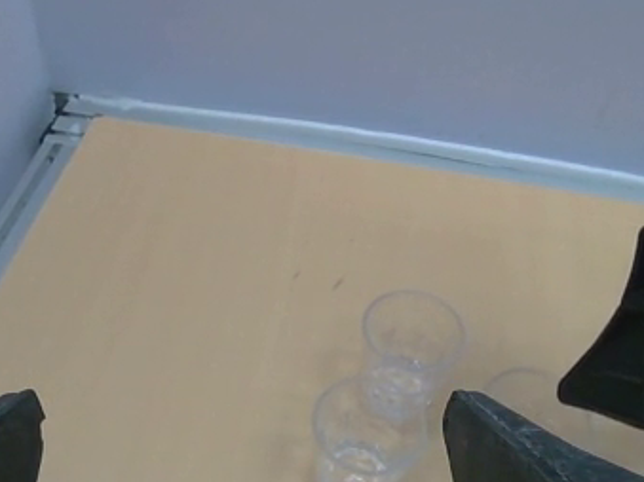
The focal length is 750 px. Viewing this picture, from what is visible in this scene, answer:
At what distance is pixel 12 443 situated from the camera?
127 millimetres

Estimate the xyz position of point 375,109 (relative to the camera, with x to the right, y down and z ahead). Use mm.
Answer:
(47, -117, 693)

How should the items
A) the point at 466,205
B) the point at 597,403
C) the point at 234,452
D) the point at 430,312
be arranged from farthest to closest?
1. the point at 466,205
2. the point at 430,312
3. the point at 234,452
4. the point at 597,403

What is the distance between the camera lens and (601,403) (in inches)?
15.74

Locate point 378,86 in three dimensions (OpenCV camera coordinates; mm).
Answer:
(49, -134, 677)

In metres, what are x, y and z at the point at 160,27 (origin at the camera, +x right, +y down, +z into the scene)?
(-0.142, -0.186, 0.667)

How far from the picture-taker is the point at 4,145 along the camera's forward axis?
2.111 ft

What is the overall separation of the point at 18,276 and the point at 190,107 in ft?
0.83

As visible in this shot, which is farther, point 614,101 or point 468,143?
point 468,143

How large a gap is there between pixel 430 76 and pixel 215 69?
0.627 ft

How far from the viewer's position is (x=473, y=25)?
2.056ft

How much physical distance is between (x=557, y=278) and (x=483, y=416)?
49.2 centimetres

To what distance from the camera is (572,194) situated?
67.1cm

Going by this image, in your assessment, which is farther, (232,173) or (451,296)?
(232,173)

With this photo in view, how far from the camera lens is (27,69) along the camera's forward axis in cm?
66.9

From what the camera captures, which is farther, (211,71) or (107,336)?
(211,71)

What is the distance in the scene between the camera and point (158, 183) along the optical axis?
0.63m

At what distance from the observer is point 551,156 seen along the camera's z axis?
70.1cm

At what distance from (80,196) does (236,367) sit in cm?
21.6

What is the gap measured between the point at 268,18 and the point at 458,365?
33.2 cm

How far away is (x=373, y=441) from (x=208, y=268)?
0.19 m

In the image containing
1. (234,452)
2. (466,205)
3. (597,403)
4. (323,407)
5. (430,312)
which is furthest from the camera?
(466,205)

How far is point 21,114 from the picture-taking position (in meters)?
0.67
